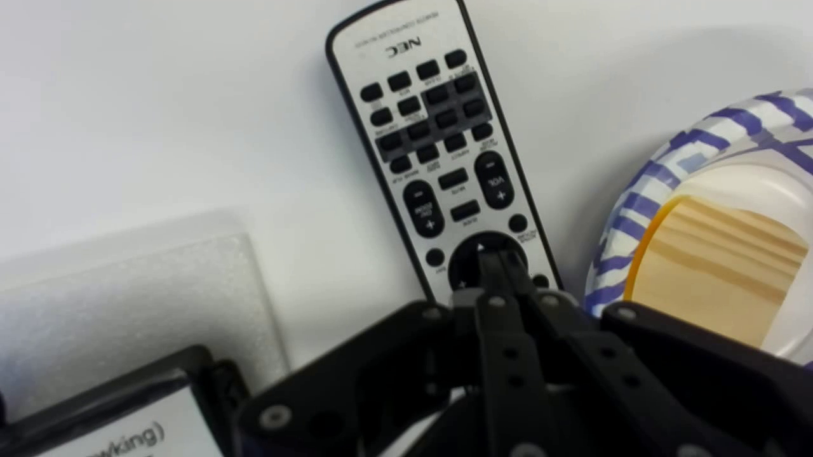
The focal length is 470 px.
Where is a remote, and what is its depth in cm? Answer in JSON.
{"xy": [445, 159], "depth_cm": 17.0}
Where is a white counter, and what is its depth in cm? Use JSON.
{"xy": [190, 127], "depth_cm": 17.6}
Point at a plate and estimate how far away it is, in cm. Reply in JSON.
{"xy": [638, 205], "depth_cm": 16.5}
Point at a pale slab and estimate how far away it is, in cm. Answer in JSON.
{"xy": [159, 304], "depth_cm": 18.2}
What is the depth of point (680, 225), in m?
0.199
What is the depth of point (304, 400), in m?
0.089
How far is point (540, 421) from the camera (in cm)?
7.5
